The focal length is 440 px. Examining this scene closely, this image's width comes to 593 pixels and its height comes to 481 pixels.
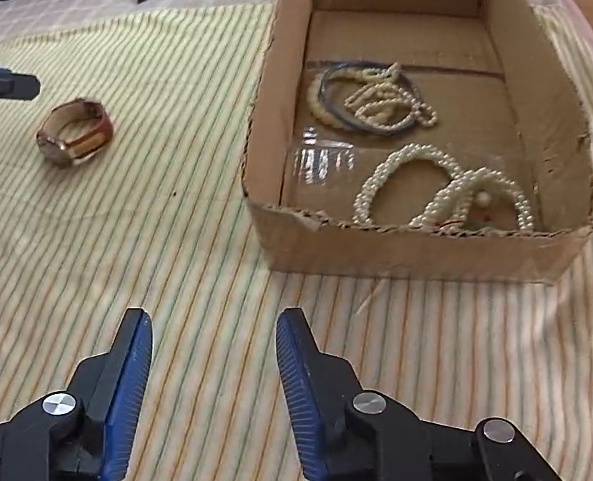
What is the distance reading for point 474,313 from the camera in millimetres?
211

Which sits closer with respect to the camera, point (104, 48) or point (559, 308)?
point (559, 308)

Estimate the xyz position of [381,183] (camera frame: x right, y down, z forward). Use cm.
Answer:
(4.7, -3.1, 23.8)

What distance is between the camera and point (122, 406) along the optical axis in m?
0.078

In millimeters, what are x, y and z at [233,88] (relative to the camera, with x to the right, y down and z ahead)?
(-44, -111, 306)

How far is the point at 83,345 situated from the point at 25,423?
171 mm

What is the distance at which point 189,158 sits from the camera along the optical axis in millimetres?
276

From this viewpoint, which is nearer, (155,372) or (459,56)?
(155,372)

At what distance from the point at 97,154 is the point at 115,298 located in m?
0.118

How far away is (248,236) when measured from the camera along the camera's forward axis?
0.245m

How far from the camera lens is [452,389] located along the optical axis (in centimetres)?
19.2

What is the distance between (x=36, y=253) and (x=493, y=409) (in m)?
0.280

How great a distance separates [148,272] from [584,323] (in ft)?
0.813

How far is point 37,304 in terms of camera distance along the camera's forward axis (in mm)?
232

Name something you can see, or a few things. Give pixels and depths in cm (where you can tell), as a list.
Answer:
- cardboard box [409, 247]: 18.1 cm
- dark bangle [360, 95]

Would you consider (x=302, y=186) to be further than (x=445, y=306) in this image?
Yes

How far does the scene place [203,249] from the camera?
0.243 metres

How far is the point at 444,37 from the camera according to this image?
31.0 cm
